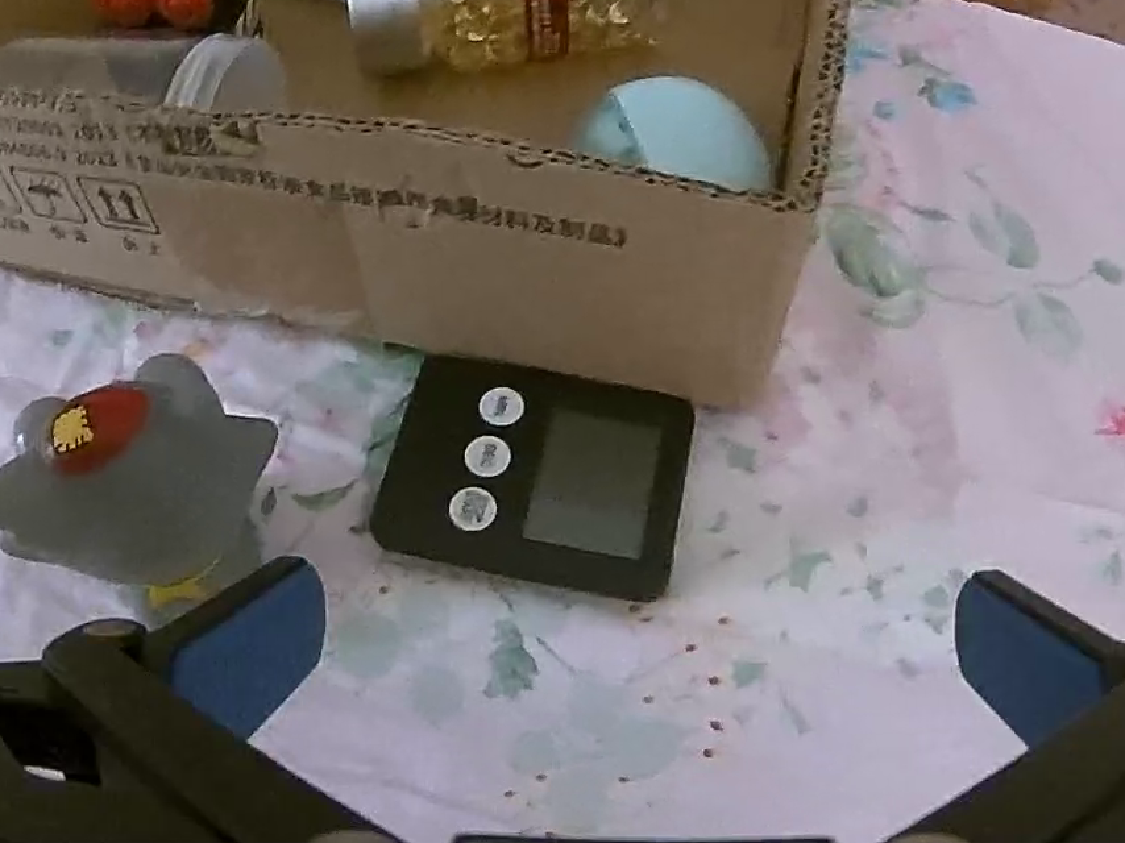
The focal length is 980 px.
The black digital timer width?
A: 6.9 cm
B: 3.8 cm
=> A
Looking at this photo, what's the depth of the black digital timer?
A: 42.0 cm
B: 22.5 cm
=> B
